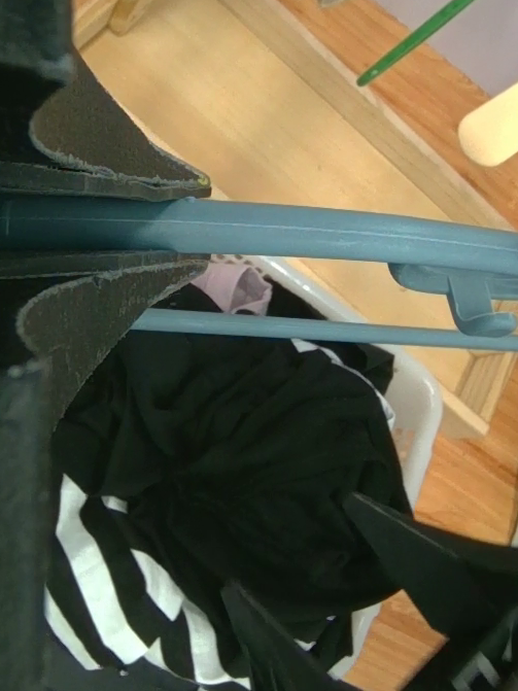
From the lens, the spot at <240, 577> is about 46.8 centimetres away.
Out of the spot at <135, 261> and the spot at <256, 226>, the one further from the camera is the spot at <256, 226>.
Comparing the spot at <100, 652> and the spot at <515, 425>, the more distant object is the spot at <515, 425>.
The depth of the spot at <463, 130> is 28.6 centimetres.
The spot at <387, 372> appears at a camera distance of 59.4 centimetres.
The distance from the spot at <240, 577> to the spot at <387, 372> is 21.8 centimetres.
